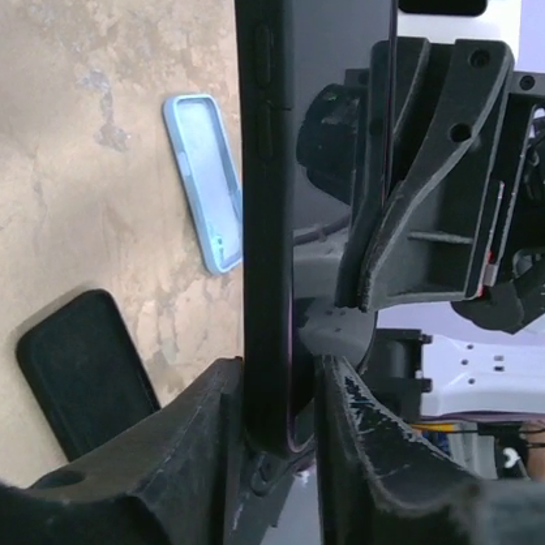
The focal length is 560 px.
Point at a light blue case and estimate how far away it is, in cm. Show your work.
Pixel: (193, 116)
Opposite edges: (186, 95), (234, 266)
Apparent size = sqrt((234 - 186)**2 + (266 - 95)**2) = 178 px
True size ~ 15.4 cm
Depth = focal length * true size / apparent size = 560 * 15.4 / 178 = 48.4 cm
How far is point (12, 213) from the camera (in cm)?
30.5
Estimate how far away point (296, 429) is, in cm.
13.9
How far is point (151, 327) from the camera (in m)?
0.41
